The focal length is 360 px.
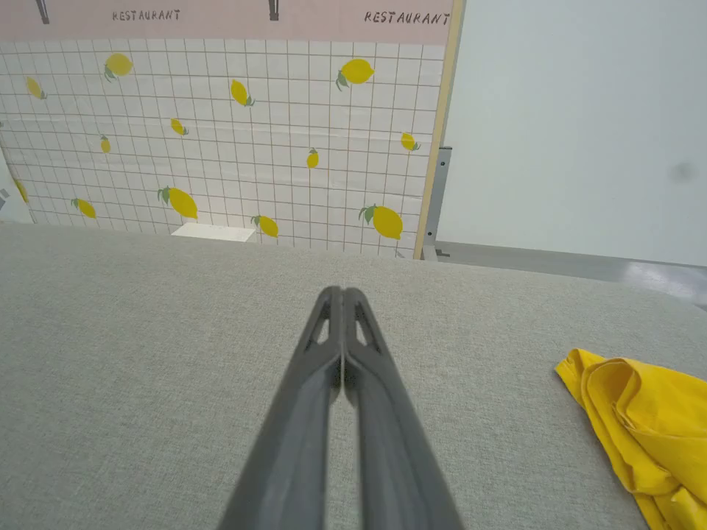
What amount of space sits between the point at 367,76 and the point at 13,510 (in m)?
0.87

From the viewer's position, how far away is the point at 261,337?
31.9 cm

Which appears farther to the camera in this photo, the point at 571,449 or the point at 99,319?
the point at 99,319

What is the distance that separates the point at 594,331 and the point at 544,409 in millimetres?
138

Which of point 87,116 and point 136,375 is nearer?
point 136,375

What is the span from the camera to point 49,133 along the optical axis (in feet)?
3.15

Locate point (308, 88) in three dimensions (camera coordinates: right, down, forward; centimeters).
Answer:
(-10.3, -40.8, 83.8)

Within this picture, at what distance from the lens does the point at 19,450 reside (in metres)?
0.22

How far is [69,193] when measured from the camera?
1056 millimetres

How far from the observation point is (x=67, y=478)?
20.8 centimetres

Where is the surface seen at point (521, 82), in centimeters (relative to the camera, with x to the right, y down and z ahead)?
(42.5, -46.2, 94.5)

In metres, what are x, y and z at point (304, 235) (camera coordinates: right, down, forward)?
(-0.137, -0.081, 1.031)

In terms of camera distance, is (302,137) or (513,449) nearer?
(513,449)

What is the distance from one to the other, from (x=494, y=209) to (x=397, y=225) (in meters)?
0.34

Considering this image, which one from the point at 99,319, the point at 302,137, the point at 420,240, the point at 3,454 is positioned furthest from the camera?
the point at 420,240

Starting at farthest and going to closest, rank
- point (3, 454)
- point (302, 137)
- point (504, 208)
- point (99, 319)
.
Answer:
point (504, 208)
point (302, 137)
point (99, 319)
point (3, 454)

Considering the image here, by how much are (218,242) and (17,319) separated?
0.758 feet

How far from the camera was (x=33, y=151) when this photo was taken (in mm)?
997

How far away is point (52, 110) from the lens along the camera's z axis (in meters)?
0.93

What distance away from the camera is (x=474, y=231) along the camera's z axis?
45.62 inches

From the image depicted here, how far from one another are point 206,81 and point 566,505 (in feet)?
3.23

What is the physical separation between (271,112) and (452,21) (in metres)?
0.44

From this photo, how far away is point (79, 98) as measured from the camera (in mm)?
902
